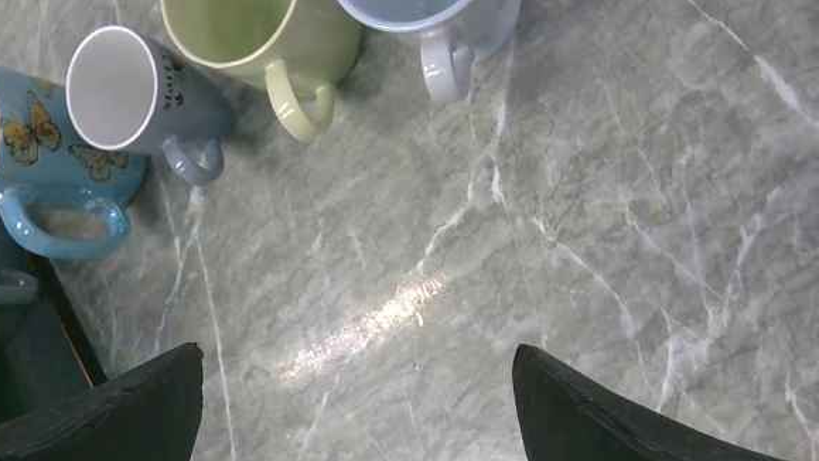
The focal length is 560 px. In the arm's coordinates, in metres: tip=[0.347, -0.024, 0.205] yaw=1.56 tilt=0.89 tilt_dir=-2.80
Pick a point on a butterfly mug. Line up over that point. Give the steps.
Butterfly mug: at (31, 159)
Going straight down, the gripper lands at: (501, 304)
Gap right in the picture ≈ -0.260 m
Gap up in the picture ≈ 0.087 m
Picture right, in the arm's axes = (cos(yaw), sin(yaw)) = (cos(1.56), sin(1.56)) = (0.011, 1.000)
Picture up, in the arm's axes = (-sin(yaw), cos(yaw)) = (-1.000, 0.011)
Move = gap right * picture right + gap up * picture up = -0.260 * (0.011, 1.000) + 0.087 * (-1.000, 0.011) = (-0.090, -0.259) m
Goal = tip + move = (0.347, -0.024) + (-0.090, -0.259) = (0.257, -0.283) m
Length of the move = sqrt((-0.090)^2 + (-0.259)^2) = 0.274 m
Lined up before the move (within 0.02 m)? 0.274 >= 0.02, so no
